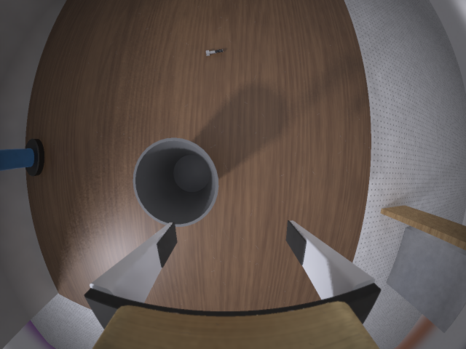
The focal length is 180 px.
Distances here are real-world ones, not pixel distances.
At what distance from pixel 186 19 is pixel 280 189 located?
35.3 centimetres

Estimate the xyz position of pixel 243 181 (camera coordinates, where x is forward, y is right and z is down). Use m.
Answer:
(0.280, 0.015, 0.012)

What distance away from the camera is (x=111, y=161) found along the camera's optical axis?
0.266 metres

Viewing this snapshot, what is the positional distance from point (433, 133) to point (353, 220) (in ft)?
6.912

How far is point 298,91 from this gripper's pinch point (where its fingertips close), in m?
0.253

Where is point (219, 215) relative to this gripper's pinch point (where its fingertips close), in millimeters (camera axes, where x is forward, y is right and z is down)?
(153, -20, 22)

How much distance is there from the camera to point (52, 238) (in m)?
0.275

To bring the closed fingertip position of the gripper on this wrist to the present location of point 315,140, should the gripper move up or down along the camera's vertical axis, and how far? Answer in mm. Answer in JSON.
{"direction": "up", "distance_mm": 100}

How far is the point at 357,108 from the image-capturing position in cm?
27.5

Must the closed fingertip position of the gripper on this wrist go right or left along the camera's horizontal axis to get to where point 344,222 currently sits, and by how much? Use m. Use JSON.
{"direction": "right", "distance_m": 0.216}

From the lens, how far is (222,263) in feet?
0.965

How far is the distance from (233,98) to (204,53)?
100 millimetres

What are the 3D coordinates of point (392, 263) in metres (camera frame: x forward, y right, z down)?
(1.156, 1.580, 0.879)

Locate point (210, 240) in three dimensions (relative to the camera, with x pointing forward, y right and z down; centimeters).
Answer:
(28.8, -3.7, 11.1)

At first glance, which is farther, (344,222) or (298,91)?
(344,222)

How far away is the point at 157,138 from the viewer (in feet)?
0.875

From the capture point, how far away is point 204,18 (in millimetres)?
245

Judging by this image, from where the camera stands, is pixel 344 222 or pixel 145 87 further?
pixel 344 222

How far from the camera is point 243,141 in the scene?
0.897 feet

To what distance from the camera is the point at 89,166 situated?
26.5 cm

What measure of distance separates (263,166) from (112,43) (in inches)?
15.06

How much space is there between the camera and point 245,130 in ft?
0.891

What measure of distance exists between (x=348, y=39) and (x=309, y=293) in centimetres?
56.1

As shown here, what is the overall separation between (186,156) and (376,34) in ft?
6.433
